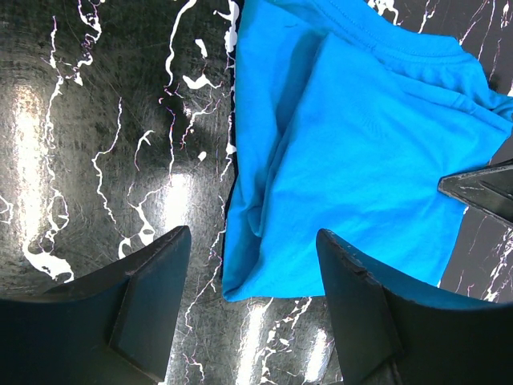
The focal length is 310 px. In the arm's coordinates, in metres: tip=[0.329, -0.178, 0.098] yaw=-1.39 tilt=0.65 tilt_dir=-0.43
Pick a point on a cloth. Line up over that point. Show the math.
Cloth: at (361, 110)
Going straight down, the gripper lands at: (206, 184)
Offset right in the picture ≈ 0.108 m
Offset up in the picture ≈ 0.050 m
Picture right, in the arm's axes = (cos(yaw), sin(yaw)) = (cos(-1.39), sin(-1.39)) = (0.180, -0.984)
Picture up, in the arm's axes = (-sin(yaw), cos(yaw)) = (0.984, 0.180)
Move = offset right × picture right + offset up × picture up = 0.108 × (0.180, -0.984) + 0.050 × (0.984, 0.180) = (0.069, -0.097) m
Target = tip + move = (0.329, -0.178) + (0.069, -0.097) = (0.398, -0.275) m
Length of the move = √(0.069² + (-0.097)²) = 0.119 m
Lined up already (within 0.02 m)? 0.119 ≥ 0.02, so no
